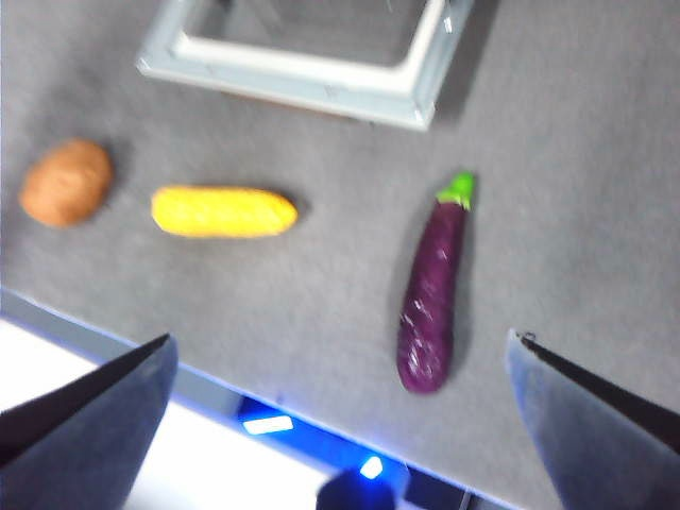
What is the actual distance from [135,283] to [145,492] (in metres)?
0.188

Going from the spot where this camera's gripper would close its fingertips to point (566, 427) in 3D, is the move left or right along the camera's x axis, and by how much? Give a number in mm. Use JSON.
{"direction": "right", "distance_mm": 47}

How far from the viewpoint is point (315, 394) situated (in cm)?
39.1

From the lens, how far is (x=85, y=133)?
513mm

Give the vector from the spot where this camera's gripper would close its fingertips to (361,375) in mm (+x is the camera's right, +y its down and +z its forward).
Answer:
(10, 68, 259)

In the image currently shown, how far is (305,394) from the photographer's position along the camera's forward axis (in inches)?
15.48

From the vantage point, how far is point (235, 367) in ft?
1.364

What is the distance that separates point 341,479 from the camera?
0.375 metres

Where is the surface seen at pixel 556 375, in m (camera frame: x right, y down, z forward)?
(0.047, 0.028, 0.108)

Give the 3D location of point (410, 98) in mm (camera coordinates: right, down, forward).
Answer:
(46, -116, 357)

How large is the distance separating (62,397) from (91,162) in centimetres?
42.5

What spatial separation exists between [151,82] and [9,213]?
8.50 inches

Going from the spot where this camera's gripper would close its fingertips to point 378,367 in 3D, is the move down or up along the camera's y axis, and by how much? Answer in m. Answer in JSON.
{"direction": "down", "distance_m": 0.060}

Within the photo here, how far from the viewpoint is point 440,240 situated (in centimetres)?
34.5

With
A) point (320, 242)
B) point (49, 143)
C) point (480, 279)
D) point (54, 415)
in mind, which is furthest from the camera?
point (49, 143)

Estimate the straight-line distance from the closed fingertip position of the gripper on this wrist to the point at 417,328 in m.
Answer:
0.218

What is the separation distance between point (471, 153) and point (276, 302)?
0.204m

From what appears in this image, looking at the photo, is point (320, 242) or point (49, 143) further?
point (49, 143)

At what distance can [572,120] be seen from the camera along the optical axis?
1.195 feet

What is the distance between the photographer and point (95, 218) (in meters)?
0.488

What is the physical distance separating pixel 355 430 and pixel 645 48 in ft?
1.192

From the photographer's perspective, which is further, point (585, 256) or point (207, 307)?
point (207, 307)

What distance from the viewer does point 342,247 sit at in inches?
15.92

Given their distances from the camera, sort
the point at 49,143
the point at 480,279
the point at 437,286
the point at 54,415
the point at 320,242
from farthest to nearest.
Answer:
the point at 49,143 > the point at 320,242 > the point at 480,279 > the point at 437,286 > the point at 54,415

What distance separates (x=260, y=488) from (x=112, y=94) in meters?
0.420

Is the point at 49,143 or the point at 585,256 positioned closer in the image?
the point at 585,256

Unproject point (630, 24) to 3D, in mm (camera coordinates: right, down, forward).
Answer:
(214, -173, 363)
